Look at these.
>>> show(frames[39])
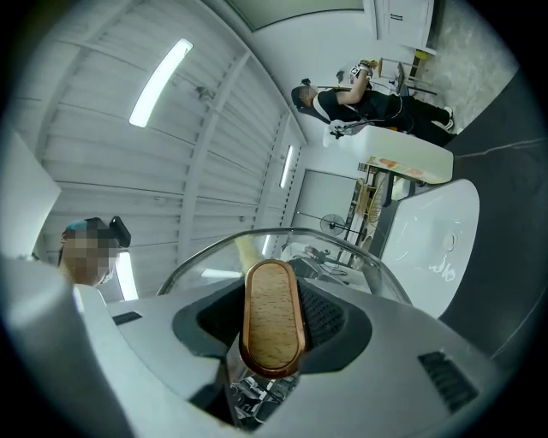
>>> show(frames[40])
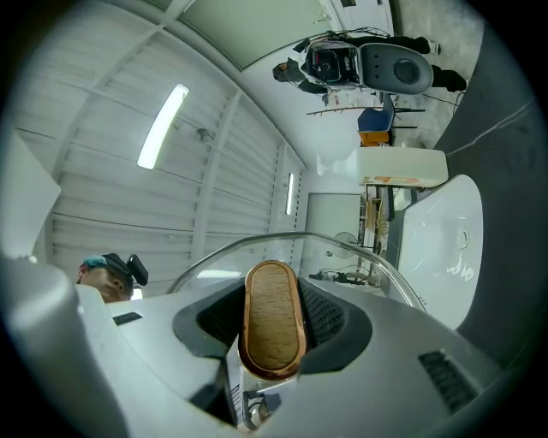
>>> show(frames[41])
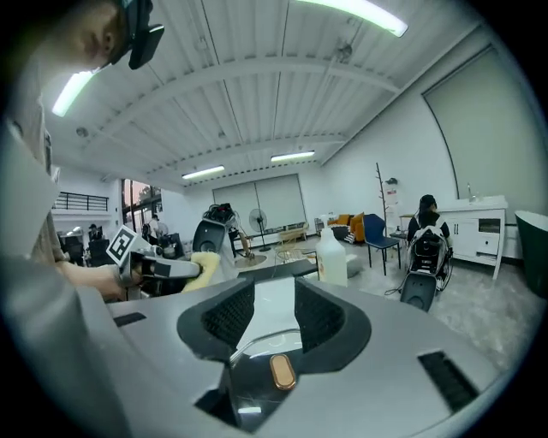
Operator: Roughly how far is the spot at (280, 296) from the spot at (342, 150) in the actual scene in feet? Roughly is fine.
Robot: 14 feet.
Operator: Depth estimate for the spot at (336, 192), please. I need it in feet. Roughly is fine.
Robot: 14 feet.
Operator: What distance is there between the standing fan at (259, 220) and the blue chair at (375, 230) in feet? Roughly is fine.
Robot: 11 feet.
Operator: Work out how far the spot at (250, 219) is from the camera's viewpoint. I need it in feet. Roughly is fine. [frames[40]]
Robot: 9 feet.
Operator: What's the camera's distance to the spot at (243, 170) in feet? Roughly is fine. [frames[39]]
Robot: 8 feet.
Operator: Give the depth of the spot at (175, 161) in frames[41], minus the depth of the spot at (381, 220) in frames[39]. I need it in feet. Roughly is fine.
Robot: 7 feet.
